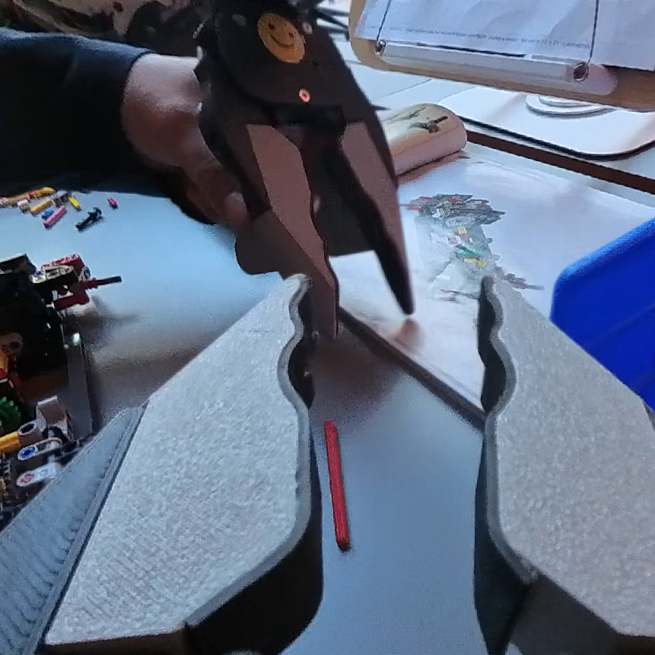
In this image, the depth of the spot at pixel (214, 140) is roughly 279 mm.
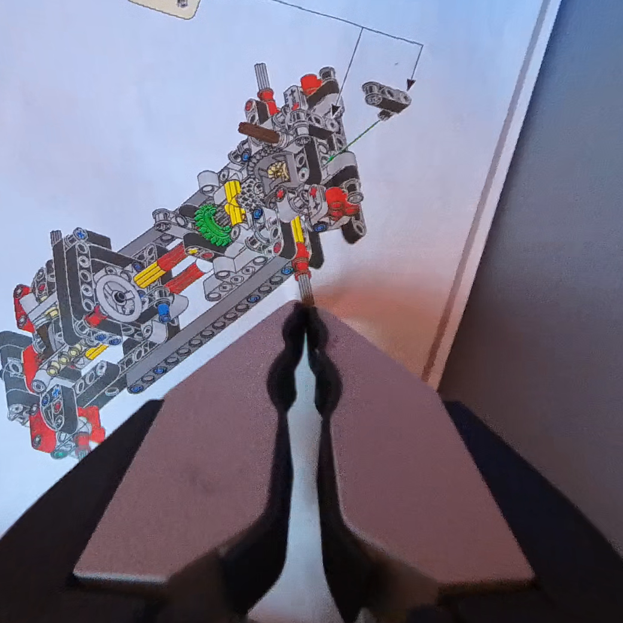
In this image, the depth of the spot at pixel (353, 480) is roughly 76 mm.
